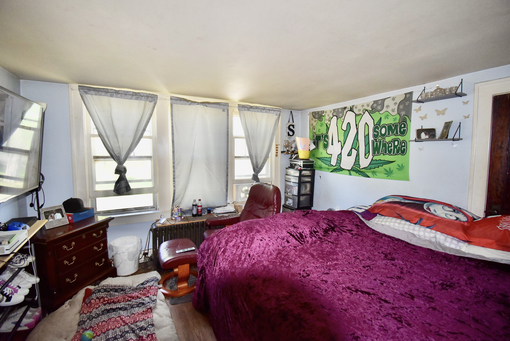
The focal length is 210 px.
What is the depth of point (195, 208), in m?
2.74
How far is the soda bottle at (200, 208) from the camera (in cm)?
283.1
